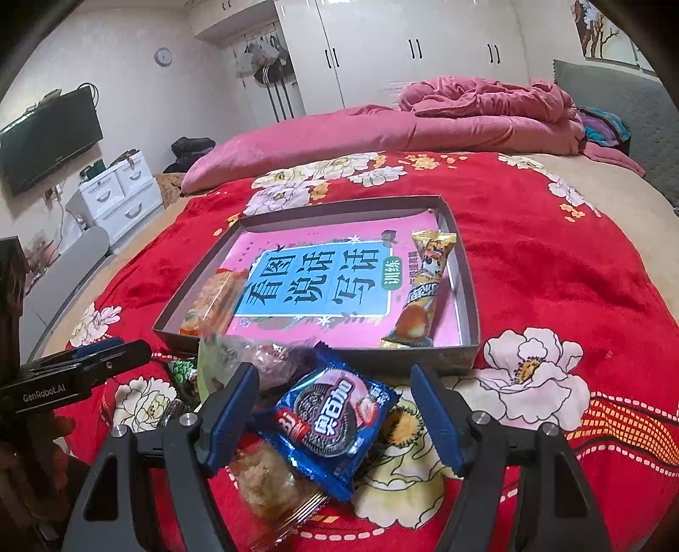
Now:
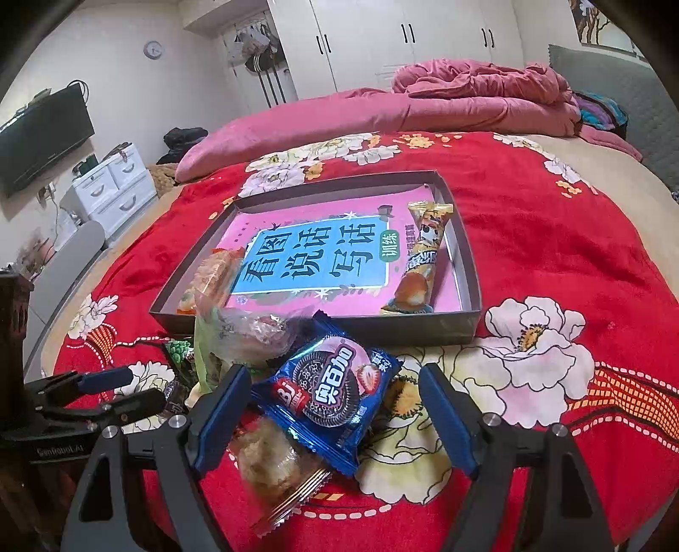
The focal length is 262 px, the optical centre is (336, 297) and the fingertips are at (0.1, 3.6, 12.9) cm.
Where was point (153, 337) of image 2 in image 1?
[156, 354]
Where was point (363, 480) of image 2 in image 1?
[358, 505]
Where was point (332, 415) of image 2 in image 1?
[330, 445]
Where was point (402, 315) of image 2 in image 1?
[402, 347]
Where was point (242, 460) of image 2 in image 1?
[242, 482]
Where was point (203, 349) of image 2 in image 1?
[206, 372]
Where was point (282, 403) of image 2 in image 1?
[283, 432]
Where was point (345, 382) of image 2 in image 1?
[344, 414]
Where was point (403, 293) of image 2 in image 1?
[404, 325]
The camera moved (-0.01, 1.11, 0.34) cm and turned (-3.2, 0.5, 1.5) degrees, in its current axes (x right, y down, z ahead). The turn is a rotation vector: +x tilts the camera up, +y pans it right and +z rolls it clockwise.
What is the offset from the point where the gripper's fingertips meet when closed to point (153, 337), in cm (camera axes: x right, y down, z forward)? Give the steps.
In image 1: (156, 354)
Lens distortion: too large to triangulate
Depth by eye: about 23.2 cm
Right of the camera: about -20.0 cm
Down from the camera: about 4.4 cm
From the fingertips = (right, down, depth) - fingertips = (-20.0, 4.4, 23.2) - (0.1, 3.6, 12.9) = (-20.1, 0.8, 10.3) cm
Between the fingers? no
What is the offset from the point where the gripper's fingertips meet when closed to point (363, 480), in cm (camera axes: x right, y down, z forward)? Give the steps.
In image 1: (358, 505)
Lens distortion: too large to triangulate
Depth by eye: about 11.7 cm
Right of the camera: about 1.4 cm
Down from the camera: about 10.0 cm
From the fingertips = (right, down, depth) - fingertips = (1.4, 10.0, 11.7) - (0.1, 3.6, 12.9) = (1.3, 6.4, -1.2) cm
Between the fingers? no
